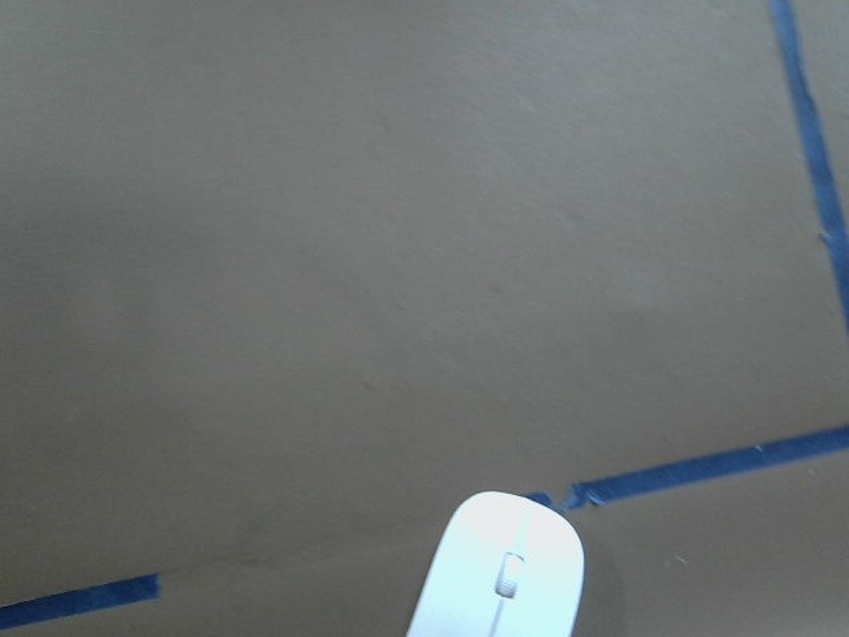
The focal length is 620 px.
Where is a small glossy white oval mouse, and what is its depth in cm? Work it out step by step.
Pixel: (506, 576)
Edges: (431, 564), (583, 564)
Size in pixels = 583 − 431 = 152 px
Physical size ≈ 5.7 cm
Distance = focal length × physical size / size in pixels = 620 × 5.7 / 152 = 23.2 cm
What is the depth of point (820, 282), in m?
0.258
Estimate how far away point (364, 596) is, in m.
0.253
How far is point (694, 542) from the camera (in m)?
0.252
